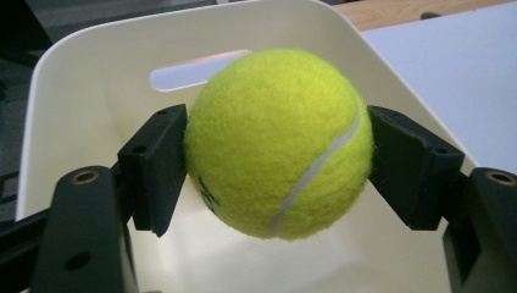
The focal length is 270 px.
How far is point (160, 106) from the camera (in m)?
0.210
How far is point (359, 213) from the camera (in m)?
0.230
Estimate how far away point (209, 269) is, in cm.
22.1
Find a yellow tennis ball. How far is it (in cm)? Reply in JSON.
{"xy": [278, 144], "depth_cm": 7.9}
